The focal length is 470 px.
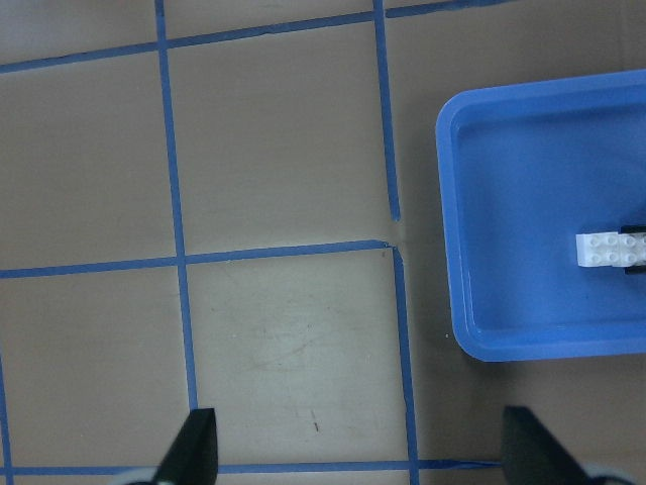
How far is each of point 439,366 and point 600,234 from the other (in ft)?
0.674

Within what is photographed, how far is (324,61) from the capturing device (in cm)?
50.4

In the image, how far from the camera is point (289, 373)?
1.694 feet

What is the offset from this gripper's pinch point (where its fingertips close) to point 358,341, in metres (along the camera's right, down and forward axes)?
(0.023, 0.047, 0.345)

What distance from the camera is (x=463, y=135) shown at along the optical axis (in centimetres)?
48.6

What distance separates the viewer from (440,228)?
1.616ft

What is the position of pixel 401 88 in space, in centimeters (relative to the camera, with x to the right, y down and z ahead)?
(8.0, -16.5, 49.5)

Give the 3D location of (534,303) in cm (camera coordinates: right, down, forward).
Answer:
(21.5, 6.1, 48.1)

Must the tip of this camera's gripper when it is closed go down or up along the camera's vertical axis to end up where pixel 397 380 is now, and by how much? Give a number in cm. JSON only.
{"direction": "down", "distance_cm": 8.8}

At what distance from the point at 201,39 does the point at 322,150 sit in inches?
7.27

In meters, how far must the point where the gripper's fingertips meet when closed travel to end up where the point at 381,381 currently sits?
0.358

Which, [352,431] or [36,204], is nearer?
[352,431]

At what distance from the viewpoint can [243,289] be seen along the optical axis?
1.708 ft

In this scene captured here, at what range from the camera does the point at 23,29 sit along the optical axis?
21.48 inches

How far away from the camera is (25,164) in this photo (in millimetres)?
549

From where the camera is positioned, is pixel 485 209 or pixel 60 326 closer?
pixel 485 209

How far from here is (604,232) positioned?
0.471 metres

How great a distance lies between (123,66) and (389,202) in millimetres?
339

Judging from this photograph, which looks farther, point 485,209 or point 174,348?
point 174,348

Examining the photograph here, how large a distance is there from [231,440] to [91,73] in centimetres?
44.7

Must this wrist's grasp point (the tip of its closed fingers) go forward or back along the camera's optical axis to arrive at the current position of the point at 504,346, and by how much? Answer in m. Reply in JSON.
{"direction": "forward", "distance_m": 0.297}

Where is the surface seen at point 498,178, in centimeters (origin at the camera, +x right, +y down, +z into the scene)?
(17.8, -6.8, 48.3)

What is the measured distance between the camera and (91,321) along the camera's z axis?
544mm

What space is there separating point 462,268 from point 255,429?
28.7 centimetres

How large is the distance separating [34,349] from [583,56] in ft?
2.255
